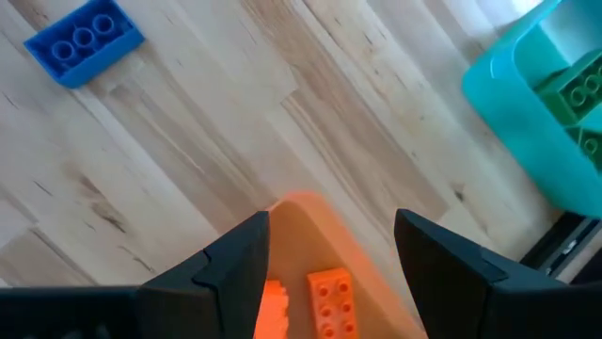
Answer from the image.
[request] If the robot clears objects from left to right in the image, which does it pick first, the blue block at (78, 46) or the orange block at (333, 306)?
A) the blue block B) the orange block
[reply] A
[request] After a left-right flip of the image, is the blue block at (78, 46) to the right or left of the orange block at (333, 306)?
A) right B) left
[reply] A
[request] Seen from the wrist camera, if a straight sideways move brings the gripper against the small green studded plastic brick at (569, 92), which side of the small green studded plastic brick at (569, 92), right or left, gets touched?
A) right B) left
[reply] B
